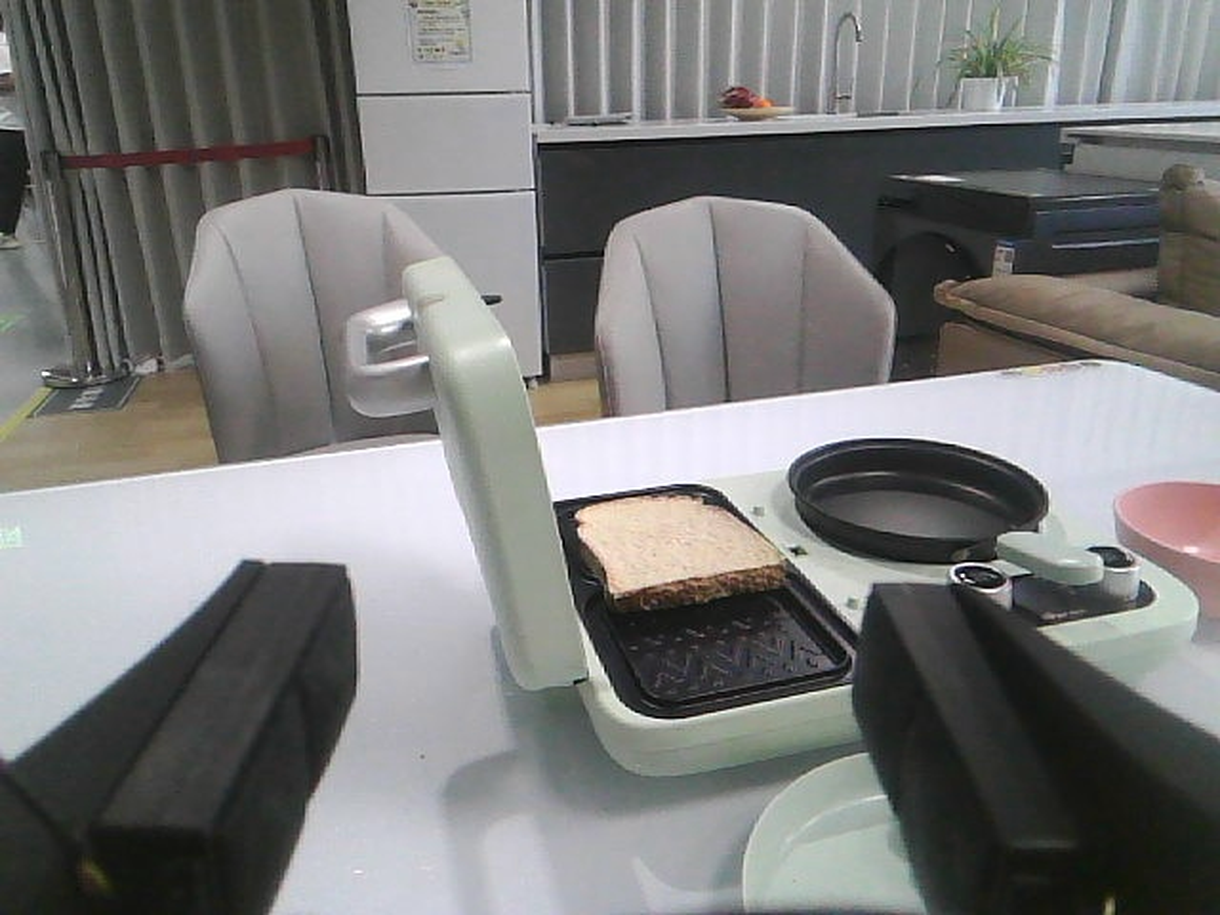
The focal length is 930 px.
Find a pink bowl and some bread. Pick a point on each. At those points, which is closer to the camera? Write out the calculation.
Pink bowl: at (1167, 523), depth ≈ 66.7 cm
Bread: at (662, 551), depth ≈ 55.5 cm
Depths: 55.5 < 66.7
Closer: bread
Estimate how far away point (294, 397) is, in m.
1.699
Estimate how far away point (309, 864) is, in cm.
43.5
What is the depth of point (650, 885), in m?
0.416
